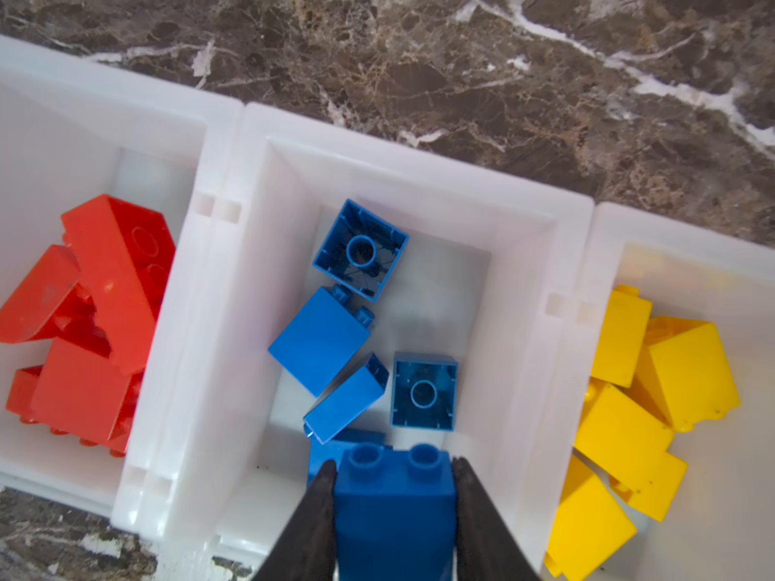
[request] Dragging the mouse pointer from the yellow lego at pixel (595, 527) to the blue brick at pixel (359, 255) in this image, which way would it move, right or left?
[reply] Left
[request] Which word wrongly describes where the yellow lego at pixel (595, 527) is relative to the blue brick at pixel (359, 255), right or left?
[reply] Left
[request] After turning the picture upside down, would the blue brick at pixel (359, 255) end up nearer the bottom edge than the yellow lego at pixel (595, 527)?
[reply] Yes
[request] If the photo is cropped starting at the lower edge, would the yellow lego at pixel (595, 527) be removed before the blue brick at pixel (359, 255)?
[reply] Yes
